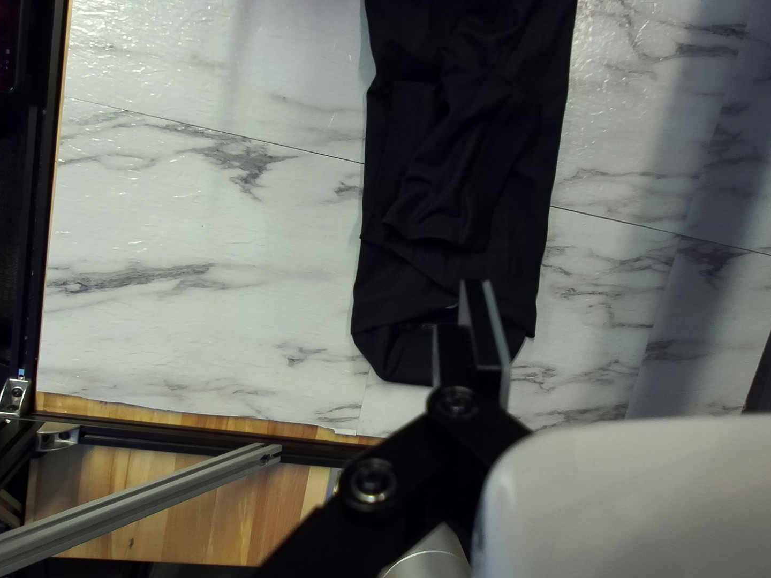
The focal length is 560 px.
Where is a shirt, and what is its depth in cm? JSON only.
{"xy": [467, 194], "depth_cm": 52.0}
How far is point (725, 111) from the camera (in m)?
0.589
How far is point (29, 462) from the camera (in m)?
0.546
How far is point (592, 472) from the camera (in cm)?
7.3
